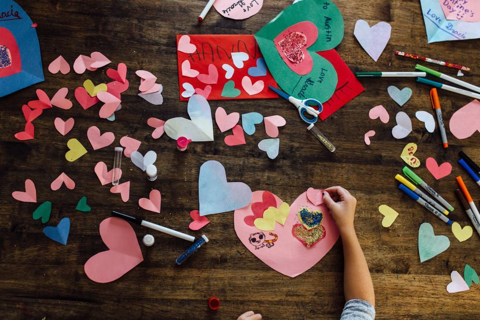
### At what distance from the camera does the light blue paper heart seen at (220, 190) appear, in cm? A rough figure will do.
88 centimetres

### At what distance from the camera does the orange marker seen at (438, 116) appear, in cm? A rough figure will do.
95 centimetres

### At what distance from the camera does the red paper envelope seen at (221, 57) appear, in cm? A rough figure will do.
91 centimetres

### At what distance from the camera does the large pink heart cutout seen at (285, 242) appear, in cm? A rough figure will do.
88 centimetres

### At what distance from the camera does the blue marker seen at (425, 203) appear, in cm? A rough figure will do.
92 centimetres

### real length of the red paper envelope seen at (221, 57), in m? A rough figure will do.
0.21 metres

